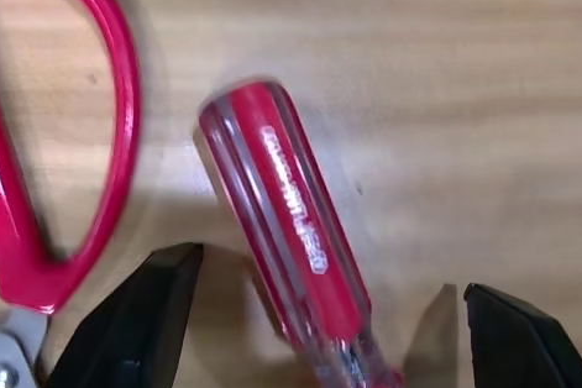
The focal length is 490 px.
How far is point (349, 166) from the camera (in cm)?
13.4
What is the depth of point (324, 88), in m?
0.133
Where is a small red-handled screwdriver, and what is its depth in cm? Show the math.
Position in the image: (260, 148)
Edge pixels: (261, 273), (346, 240)
Apparent size = √((346 − 261)² + (273 − 240)²) = 91 px
True size ≈ 2.1 cm
Depth = focal length × true size / apparent size = 490 × 2.1 / 91 = 11.3 cm
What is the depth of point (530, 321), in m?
0.098
